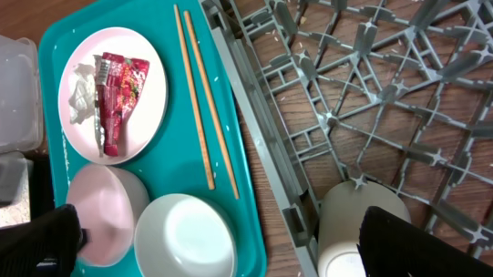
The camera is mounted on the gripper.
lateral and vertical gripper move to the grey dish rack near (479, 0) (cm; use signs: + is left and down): (-22, -5)
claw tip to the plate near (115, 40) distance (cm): 38
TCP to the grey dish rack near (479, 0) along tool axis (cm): 20
